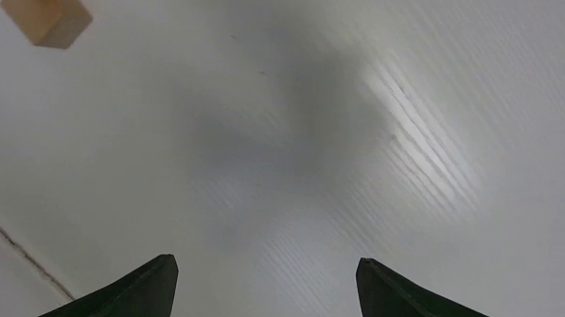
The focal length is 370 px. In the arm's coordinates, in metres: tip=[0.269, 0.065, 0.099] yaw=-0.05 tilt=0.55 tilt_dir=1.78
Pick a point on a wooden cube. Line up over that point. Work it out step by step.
Wooden cube: pixel (47, 11)
Where the gripper would land: (291, 192)
Offset right in the picture ~ -0.141 m
Offset up in the picture ~ 0.113 m
Picture right, in the arm's axes = (cos(yaw), sin(yaw)) = (cos(-0.05), sin(-0.05)) = (0.999, -0.050)
Picture up, in the arm's axes = (-sin(yaw), cos(yaw)) = (0.050, 0.999)
Move = offset right * picture right + offset up * picture up = -0.141 * (0.999, -0.050) + 0.113 * (0.050, 0.999) = (-0.135, 0.120) m
Target = tip + move = (0.269, 0.065) + (-0.135, 0.120) = (0.134, 0.185) m
Length of the move = sqrt((-0.135)**2 + 0.120**2) = 0.181 m
Lined up already (within 0.02 m)? 0.181 >= 0.02, so no
